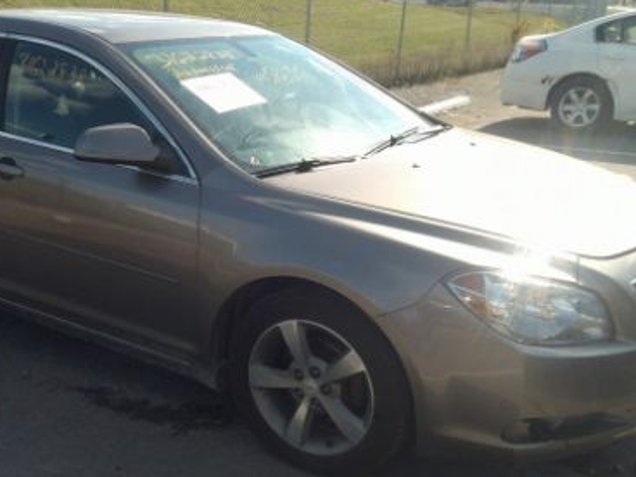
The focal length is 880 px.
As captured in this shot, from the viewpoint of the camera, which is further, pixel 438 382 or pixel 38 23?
pixel 38 23

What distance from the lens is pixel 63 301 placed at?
3.84 m

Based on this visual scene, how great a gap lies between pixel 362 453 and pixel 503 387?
59 cm

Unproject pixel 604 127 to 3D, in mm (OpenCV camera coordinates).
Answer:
(3334, -1294, 10729)

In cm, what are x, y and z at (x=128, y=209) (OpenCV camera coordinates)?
(-76, -11, 351)

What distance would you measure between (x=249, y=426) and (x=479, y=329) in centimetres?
107

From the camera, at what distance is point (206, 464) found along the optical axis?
3336 mm

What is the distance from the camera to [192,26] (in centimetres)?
430

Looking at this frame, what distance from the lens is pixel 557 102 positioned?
1068 cm

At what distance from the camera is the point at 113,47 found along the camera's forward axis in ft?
12.3

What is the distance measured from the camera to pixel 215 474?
3.27 meters

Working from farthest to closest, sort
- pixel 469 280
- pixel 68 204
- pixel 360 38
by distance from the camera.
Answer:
pixel 360 38 → pixel 68 204 → pixel 469 280

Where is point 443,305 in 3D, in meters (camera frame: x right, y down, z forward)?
(0.41, 0.22, 2.91)

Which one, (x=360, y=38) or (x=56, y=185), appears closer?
(x=56, y=185)

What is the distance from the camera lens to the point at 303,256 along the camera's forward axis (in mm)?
3113

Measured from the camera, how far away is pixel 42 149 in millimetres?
3785

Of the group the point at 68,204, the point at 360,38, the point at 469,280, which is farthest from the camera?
the point at 360,38

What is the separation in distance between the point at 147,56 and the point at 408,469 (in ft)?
6.62

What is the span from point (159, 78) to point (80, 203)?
61 cm

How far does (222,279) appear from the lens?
331 cm

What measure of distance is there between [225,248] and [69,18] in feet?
5.30

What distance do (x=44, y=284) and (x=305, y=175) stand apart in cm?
132

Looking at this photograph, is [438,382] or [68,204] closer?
[438,382]
